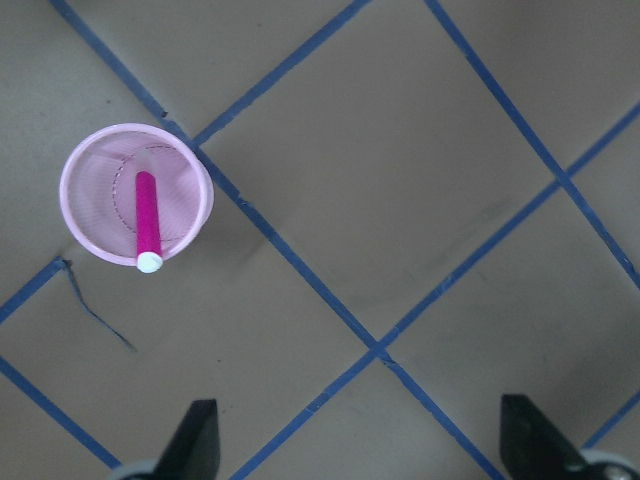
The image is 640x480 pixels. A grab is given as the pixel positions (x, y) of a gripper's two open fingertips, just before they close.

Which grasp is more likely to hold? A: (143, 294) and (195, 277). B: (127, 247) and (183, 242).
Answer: B

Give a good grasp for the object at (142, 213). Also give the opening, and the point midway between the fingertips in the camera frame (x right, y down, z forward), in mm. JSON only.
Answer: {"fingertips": [[127, 184], [176, 292]], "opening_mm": 78, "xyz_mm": [-113, -1, 312]}

